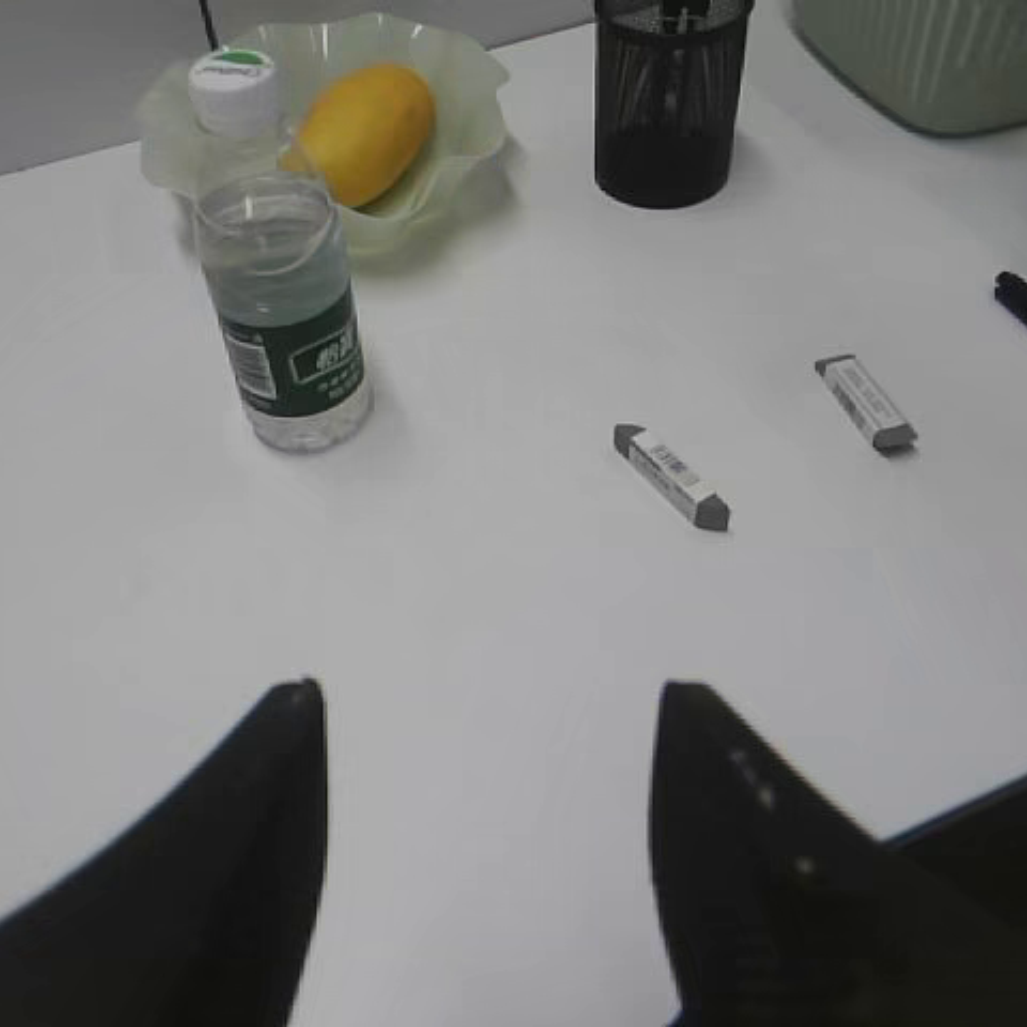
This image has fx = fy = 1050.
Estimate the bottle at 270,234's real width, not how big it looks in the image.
5.7 cm
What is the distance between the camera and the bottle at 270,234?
40.7 cm
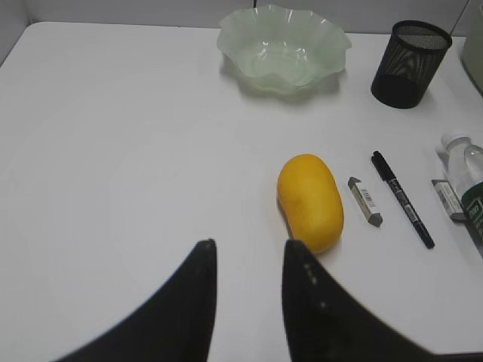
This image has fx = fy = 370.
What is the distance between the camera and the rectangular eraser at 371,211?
41.6 cm
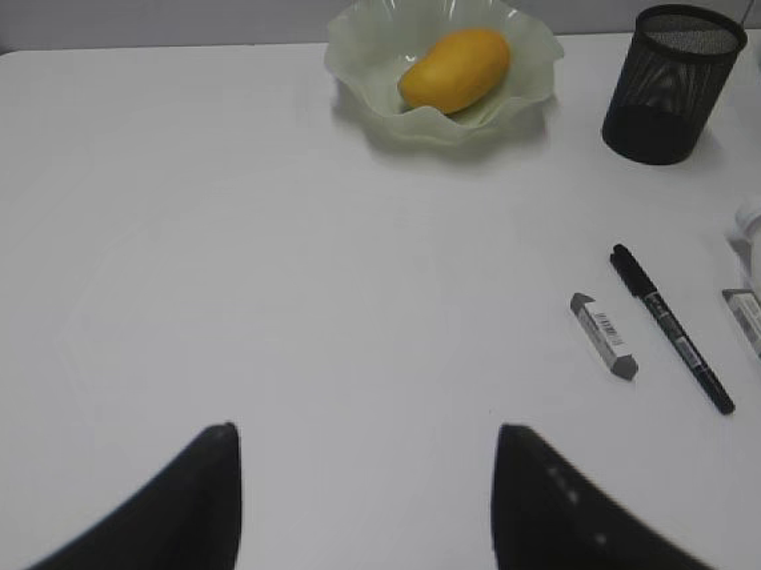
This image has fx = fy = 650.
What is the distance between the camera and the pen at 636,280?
46.0 cm
